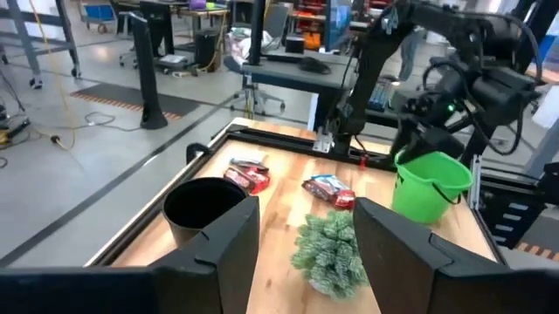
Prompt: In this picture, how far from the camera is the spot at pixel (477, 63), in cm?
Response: 44.3

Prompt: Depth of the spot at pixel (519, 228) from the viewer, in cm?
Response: 84.4

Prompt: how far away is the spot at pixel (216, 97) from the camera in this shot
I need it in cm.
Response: 363.5

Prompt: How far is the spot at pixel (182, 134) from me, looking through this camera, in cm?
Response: 271.2

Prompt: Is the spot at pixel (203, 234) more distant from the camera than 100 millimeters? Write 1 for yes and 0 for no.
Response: 0

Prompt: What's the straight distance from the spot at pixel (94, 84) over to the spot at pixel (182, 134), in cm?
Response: 184.0

